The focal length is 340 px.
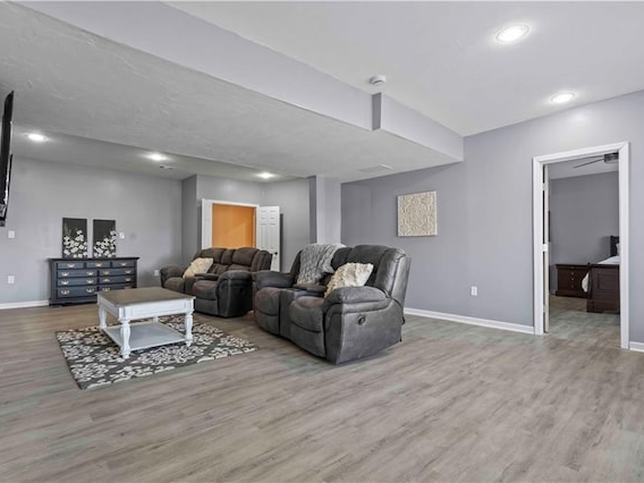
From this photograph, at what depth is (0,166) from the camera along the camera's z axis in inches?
90.0

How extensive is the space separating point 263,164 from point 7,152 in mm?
3044

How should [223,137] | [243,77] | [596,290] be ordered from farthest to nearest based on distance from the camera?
1. [596,290]
2. [223,137]
3. [243,77]

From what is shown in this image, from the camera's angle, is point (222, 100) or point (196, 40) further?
point (222, 100)

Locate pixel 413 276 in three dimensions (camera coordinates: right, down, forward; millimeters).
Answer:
(1442, 548, 5427)

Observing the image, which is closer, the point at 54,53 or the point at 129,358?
the point at 54,53

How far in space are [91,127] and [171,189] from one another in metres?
4.18

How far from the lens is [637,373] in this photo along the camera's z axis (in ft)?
9.22

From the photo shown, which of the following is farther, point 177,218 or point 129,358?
point 177,218

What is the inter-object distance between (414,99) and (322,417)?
3200 millimetres

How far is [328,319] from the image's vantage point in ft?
9.75

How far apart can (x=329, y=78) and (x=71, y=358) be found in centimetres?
341

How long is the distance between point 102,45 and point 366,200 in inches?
184

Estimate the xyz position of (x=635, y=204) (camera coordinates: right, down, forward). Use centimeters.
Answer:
(313, -37, 347)

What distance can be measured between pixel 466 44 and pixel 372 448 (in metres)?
2.88

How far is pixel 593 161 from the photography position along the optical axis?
613cm

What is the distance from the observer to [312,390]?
241 centimetres

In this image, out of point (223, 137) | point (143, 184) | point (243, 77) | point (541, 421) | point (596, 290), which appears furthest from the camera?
point (143, 184)

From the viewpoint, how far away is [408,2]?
2.21 m

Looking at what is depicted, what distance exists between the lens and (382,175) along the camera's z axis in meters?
5.80

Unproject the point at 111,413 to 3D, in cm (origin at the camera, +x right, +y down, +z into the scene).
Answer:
(-128, 104, 204)

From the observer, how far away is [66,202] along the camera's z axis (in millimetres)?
6028

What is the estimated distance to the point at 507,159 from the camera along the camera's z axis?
4.41m
